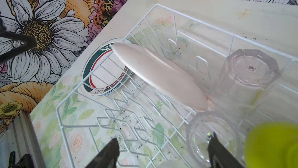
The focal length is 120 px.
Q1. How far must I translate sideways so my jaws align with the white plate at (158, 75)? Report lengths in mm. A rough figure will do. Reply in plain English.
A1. 4 millimetres to the left, more or less.

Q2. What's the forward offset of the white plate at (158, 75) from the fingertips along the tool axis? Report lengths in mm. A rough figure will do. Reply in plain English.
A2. Something like 69 millimetres.

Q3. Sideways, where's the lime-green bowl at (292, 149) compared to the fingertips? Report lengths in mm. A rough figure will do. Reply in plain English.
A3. 157 millimetres to the right, roughly.

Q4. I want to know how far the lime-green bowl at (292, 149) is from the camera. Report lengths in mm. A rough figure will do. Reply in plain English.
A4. The camera is 144 millimetres from the lime-green bowl at (292, 149).

